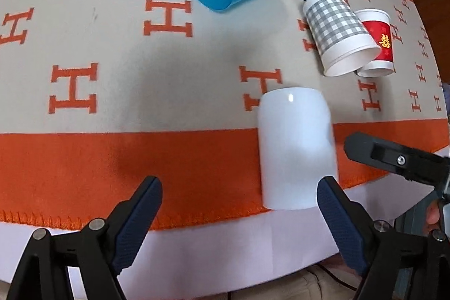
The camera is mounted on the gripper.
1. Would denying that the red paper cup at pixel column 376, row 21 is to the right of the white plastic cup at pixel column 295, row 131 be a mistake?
Yes
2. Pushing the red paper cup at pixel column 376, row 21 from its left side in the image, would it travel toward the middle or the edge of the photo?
The edge
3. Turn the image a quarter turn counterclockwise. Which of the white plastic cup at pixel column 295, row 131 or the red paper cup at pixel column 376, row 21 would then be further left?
The red paper cup
